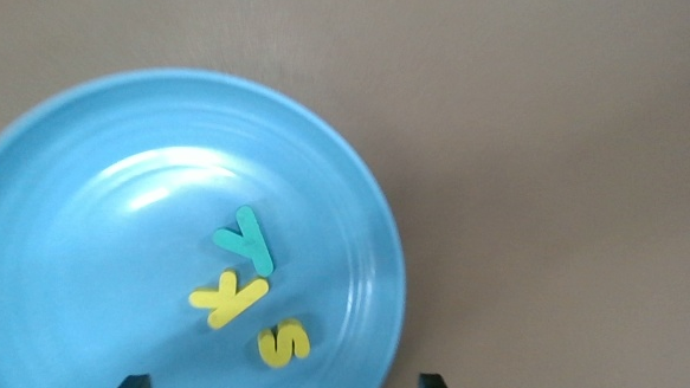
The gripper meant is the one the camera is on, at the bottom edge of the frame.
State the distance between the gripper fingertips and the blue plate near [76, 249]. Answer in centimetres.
11.6cm
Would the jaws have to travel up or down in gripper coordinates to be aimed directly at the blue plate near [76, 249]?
up
